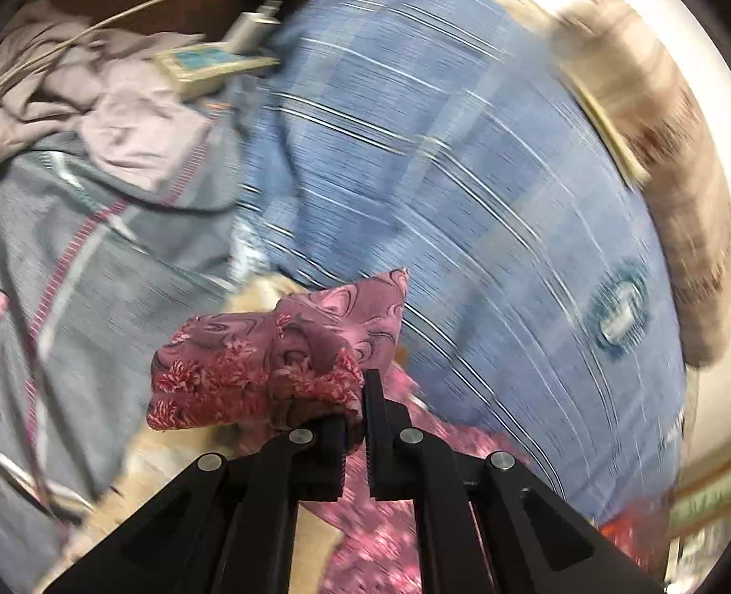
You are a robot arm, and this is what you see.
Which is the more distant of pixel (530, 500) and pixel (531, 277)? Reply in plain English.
That would be pixel (531, 277).
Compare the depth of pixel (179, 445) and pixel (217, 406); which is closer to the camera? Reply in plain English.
Pixel (217, 406) is in front.
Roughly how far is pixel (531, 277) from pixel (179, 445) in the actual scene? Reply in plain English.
Somewhere around 0.322m.
